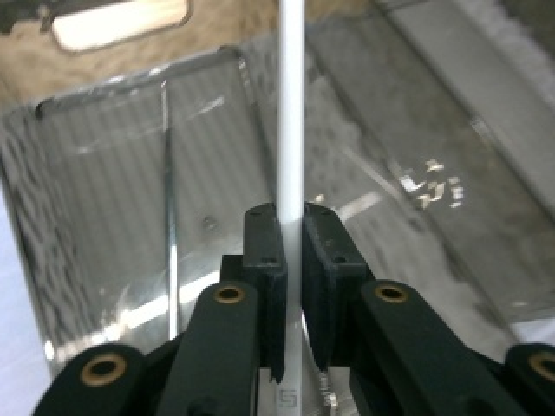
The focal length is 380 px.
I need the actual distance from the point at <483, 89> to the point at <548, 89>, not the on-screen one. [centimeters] about 4.8 cm
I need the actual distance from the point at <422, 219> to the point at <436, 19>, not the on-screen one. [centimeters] about 18.9 cm
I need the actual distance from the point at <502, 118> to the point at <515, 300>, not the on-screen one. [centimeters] about 15.0 cm
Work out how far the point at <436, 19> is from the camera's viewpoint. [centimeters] about 32.5 cm
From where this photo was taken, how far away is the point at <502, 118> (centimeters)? about 28.8 cm
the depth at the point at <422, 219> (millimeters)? about 246 mm
